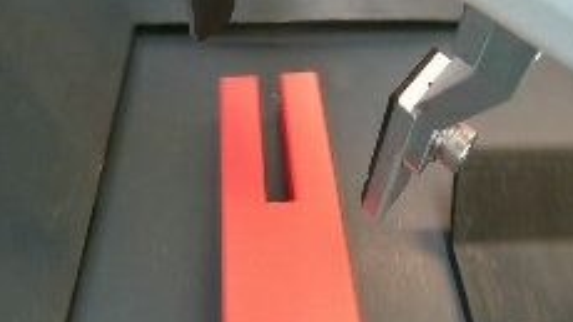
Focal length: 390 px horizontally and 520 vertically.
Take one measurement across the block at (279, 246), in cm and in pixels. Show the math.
Real size ~ 6.1 cm
Edges: (222, 251), (344, 242)
Size in pixels = sqrt((344 - 222)**2 + (251 - 242)**2) = 122 px
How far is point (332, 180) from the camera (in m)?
0.215
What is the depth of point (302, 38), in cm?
30.8
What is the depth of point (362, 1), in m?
0.301
